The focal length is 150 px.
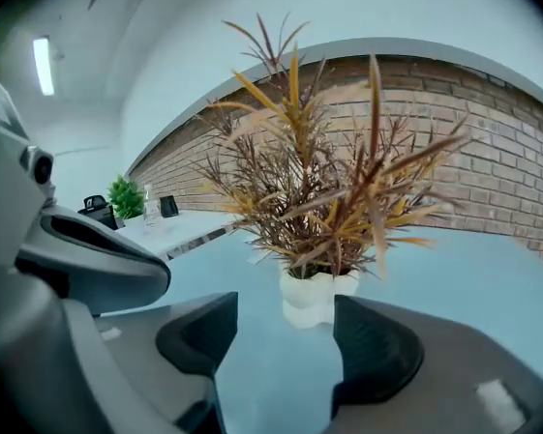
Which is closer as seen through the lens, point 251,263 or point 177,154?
point 251,263

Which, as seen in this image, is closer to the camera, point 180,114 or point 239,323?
point 239,323

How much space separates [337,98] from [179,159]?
3.744 ft

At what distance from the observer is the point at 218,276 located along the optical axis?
270 mm

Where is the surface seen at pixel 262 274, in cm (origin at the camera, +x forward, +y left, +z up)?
(26.4, 1.8, -10.9)

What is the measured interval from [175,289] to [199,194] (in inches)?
34.30

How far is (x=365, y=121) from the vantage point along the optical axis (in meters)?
0.41

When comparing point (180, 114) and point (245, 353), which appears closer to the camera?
point (245, 353)

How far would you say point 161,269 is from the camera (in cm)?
7.9

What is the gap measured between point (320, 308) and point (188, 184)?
119.3cm

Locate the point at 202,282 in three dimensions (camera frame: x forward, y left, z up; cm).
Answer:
(25.5, 13.4, -12.5)

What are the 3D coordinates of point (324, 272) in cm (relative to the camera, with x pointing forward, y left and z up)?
(13.1, -5.2, -5.4)

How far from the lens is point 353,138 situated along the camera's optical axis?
0.45 meters

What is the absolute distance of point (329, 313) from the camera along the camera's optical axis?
0.14 meters

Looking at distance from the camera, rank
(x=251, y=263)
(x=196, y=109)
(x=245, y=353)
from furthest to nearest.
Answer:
1. (x=196, y=109)
2. (x=251, y=263)
3. (x=245, y=353)

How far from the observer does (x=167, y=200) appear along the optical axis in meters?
0.90

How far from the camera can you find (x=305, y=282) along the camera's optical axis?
13.2 cm

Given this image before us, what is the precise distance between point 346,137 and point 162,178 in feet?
5.29

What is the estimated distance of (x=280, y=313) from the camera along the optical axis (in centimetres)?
17.4

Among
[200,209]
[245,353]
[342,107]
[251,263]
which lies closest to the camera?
[245,353]

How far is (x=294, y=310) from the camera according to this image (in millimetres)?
147

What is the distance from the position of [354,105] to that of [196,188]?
1045mm

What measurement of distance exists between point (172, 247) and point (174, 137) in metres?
1.04
